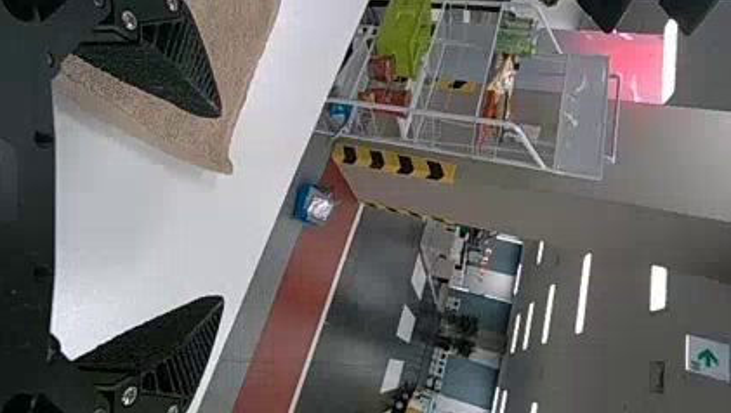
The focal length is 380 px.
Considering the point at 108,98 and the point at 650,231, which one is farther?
the point at 650,231

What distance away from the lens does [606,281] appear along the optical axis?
4.98 m

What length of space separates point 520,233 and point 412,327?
18.084ft

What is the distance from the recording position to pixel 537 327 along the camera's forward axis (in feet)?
26.51

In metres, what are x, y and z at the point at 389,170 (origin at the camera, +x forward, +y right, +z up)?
(2.405, 0.156, 0.227)

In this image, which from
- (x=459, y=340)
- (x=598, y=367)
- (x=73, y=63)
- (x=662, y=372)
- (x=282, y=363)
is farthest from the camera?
(x=459, y=340)

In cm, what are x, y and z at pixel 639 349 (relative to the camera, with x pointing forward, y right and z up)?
(363.7, 269.7, -140.9)

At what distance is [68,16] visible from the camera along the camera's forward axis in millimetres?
95

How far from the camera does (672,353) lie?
3.09 m

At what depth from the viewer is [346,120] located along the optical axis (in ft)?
5.64

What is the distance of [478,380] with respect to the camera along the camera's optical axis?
1039.9 centimetres

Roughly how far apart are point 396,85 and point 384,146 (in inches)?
24.49

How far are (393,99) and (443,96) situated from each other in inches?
34.16

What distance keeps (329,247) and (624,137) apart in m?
2.04

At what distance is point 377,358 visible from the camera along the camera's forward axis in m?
5.24

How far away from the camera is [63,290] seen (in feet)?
0.79

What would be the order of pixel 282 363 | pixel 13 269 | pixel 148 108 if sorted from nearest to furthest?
pixel 13 269 → pixel 148 108 → pixel 282 363

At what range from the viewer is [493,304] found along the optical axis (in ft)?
36.60

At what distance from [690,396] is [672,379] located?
0.28 metres

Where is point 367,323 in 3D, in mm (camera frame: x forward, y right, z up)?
(4329, 22, -1346)

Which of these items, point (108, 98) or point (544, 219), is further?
point (544, 219)

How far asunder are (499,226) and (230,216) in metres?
2.57

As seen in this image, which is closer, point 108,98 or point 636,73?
point 108,98
